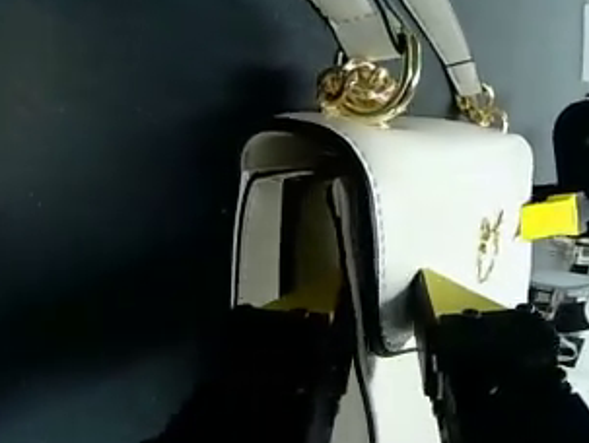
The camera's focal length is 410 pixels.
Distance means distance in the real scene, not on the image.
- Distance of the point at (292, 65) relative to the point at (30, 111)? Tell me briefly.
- roughly 83 mm
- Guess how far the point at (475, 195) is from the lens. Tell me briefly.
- About 143 mm.
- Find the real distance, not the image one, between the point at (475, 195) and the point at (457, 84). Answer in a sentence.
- My estimate is 96 mm.
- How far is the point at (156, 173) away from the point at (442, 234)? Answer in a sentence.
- My estimate is 85 mm.
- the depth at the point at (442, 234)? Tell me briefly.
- About 123 mm from the camera.
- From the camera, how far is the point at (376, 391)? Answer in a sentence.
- I'd say 104 mm.
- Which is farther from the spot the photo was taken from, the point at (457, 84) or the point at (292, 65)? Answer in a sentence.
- The point at (457, 84), it's more distant.
